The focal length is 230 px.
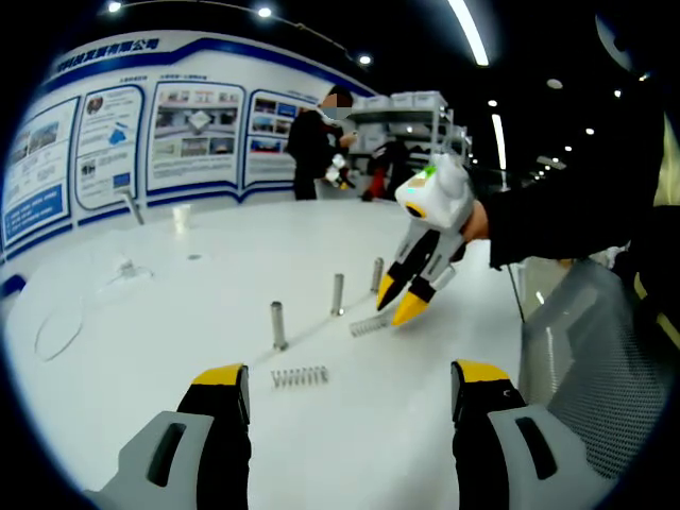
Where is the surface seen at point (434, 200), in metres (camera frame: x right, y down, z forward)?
(0.090, -0.062, 0.213)

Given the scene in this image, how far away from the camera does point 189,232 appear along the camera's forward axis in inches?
23.24

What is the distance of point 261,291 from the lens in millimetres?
335

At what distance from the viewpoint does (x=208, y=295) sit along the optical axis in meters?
0.302

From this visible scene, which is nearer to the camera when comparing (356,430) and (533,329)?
(356,430)

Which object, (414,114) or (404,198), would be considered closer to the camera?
(404,198)

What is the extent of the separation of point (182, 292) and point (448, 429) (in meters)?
0.400

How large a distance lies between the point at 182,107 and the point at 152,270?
75.85 inches

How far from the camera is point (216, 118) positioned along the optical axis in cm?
154.1

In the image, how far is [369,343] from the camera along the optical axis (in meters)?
0.252

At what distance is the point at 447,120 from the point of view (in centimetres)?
213.3

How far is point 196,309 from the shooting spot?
26.4 centimetres

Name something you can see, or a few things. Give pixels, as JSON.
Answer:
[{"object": "pin", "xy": [377, 274]}]

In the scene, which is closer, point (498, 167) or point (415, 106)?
point (415, 106)

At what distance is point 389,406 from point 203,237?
24.34 inches

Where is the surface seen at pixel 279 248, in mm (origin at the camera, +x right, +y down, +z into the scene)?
(-158, -31, 526)

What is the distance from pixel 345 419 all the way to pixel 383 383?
0.056 meters

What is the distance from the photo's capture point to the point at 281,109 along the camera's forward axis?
6.606 ft
